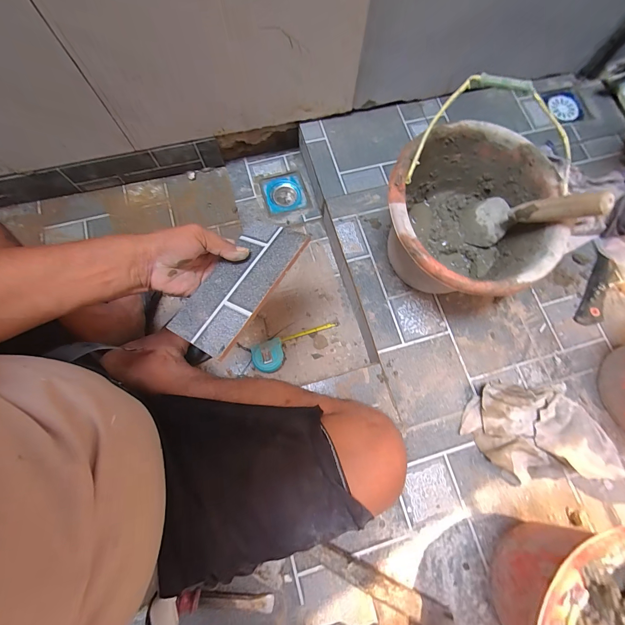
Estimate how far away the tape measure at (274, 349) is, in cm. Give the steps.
Edges: (251, 363), (338, 325)
Actual span ≈ 20.1 cm
Apparent span = √((338 − 251)² + (363 − 325)²) = 95 px
Focal length ≈ 310 px
Depth = focal length × actual span / apparent span = 310 × 20.1 / 95 = 65.6 cm
